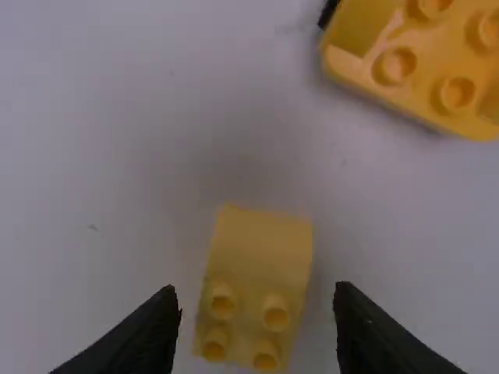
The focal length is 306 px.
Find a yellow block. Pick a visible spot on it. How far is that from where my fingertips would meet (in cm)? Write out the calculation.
Where the fingertips would meet: pixel (257, 300), depth: about 9.5 cm
Yellow block: pixel (257, 261), depth: about 8.9 cm
Forward = object depth - fingertip depth = 8.9 - 9.5 = -0.6 cm
Right of the fingertips: about 0.0 cm
Down from the fingertips: about -1.4 cm
Distance = sqrt(forward^2 + right^2 + down^2) = sqrt((-0.6)^2 + 0.0^2 + (-1.4)^2) = 1.5 cm
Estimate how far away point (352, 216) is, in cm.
10.6
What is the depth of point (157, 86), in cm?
9.9
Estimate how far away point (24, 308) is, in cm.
12.1
